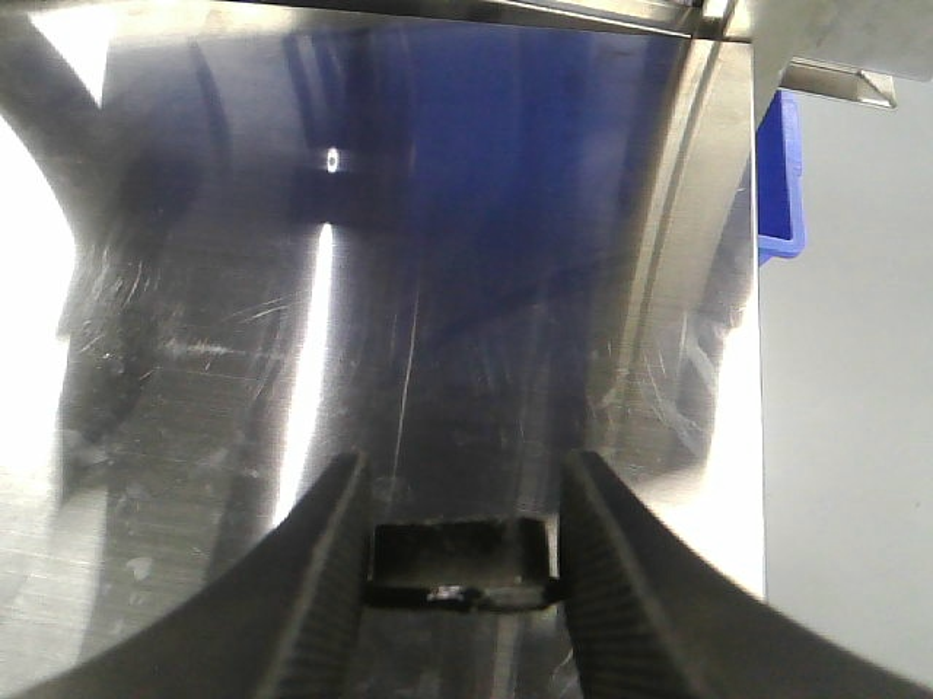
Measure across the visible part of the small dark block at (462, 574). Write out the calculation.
Actual span ≈ 1.2 cm
Edges: (460, 521), (465, 611)
Apparent span = √((465 − 460)² + (611 − 521)²) = 90 px
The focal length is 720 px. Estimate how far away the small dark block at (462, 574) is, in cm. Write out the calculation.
Depth = focal length × actual span ÷ apparent span = 720 × 1.2 ÷ 90 = 9.6 cm
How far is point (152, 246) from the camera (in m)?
0.397
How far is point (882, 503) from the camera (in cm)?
103.7
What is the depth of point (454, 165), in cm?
42.3
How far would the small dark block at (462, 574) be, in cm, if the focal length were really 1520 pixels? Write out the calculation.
Depth = focal length × actual span ÷ apparent span = 1520 × 1.2 ÷ 90 = 20.3 cm
